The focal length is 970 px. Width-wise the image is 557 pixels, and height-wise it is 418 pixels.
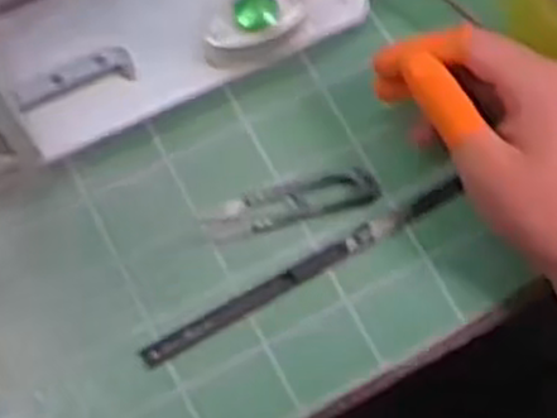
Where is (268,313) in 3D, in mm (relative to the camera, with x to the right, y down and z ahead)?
(-5, 54, 505)

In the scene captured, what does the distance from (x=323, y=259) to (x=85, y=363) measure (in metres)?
0.133

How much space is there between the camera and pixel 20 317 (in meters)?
0.502

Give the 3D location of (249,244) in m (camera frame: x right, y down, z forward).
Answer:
(-0.015, 0.019, 0.515)

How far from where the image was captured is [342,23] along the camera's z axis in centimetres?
54.7

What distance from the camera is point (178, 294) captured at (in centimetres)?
50.7

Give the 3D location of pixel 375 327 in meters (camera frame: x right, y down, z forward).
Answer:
(0.051, 0.062, 0.505)

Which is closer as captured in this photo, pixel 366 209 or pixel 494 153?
pixel 494 153

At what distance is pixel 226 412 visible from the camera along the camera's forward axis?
491mm

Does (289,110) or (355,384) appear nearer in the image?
(355,384)

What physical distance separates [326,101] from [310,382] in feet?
0.506

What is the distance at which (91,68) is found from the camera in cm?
52.1

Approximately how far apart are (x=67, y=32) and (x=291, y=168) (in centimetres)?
14.3

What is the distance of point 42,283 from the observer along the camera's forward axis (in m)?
0.509

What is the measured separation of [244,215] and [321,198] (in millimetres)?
42

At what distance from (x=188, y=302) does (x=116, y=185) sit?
0.078 metres

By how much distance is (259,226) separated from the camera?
51.8 centimetres

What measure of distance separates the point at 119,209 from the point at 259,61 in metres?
0.110

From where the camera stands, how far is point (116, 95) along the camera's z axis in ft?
1.718

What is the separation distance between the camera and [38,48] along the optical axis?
1.722ft

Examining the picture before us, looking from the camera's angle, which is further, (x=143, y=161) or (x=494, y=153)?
(x=143, y=161)
